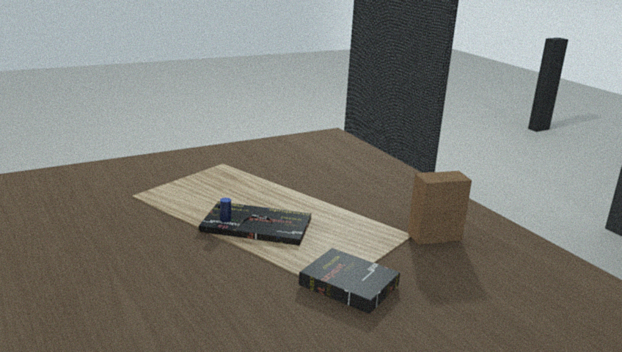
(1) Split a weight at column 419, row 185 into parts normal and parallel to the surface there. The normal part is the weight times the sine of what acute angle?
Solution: approximately 0 deg
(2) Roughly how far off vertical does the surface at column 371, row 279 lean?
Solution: approximately 90 deg
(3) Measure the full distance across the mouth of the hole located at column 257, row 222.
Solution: approximately 0.05 meters
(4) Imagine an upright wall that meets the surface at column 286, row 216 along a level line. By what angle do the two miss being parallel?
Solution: approximately 90 deg
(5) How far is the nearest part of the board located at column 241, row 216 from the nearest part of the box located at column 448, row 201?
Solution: approximately 0.18 meters
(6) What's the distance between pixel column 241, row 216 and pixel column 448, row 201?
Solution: approximately 0.37 meters
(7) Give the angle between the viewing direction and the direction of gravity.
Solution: approximately 67 deg
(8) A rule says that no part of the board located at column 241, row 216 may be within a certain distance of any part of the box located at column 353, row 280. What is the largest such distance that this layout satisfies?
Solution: approximately 0.07 meters
